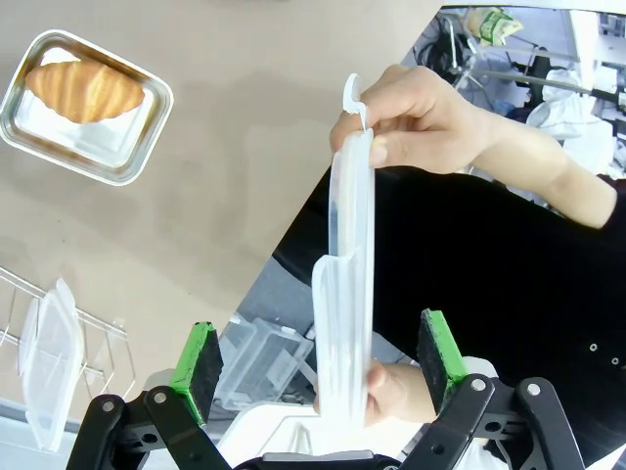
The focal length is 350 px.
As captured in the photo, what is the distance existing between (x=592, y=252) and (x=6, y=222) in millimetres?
748

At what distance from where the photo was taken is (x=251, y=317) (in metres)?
1.851

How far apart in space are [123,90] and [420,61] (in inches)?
78.72

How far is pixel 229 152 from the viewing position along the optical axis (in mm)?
475

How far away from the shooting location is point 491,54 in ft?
7.401

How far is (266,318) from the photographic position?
1.918 metres

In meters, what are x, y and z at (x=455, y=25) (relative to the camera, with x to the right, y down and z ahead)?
(0.899, -1.365, 1.814)

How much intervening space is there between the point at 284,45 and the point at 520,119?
2.660 m

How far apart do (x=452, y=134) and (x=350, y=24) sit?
1.309 feet

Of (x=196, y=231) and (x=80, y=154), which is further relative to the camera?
(x=196, y=231)

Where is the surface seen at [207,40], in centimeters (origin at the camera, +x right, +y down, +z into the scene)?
(-13.4, -26.0, 39.1)

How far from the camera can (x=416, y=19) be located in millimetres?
572

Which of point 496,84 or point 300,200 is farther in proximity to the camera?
point 496,84

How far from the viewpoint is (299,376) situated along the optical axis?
2074mm

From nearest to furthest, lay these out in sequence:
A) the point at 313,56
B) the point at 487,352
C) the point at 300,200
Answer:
the point at 487,352
the point at 313,56
the point at 300,200

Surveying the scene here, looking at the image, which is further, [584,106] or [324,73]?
[584,106]

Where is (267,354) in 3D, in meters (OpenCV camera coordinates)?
(-0.251, 0.625, 1.920)

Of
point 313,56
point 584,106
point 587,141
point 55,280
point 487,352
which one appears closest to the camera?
point 55,280

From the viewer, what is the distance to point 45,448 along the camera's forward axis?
290 millimetres

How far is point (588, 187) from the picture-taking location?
365 mm

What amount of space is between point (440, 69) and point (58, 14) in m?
2.189

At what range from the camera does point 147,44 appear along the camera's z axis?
1.145ft

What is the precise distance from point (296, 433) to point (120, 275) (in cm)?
66.3
